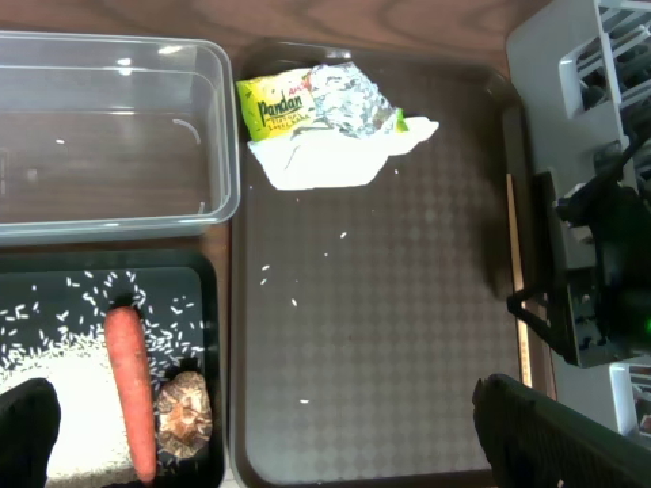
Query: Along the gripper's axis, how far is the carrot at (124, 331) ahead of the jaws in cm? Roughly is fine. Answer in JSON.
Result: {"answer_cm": 20}
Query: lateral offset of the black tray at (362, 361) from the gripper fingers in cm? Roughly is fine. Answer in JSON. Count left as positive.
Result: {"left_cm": -8}
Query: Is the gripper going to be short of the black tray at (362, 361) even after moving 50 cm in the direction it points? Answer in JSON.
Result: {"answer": false}
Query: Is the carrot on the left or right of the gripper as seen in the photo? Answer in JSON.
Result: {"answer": "left"}
